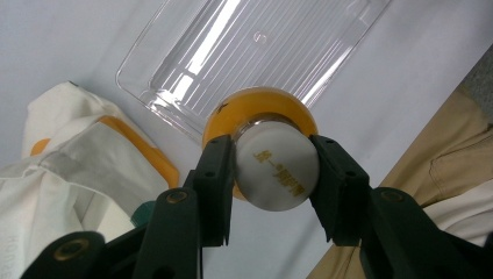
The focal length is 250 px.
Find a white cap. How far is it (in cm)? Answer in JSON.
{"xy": [276, 152], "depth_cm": 8.8}
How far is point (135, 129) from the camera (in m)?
0.29
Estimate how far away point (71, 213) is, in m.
0.28
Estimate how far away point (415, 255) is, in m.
0.05
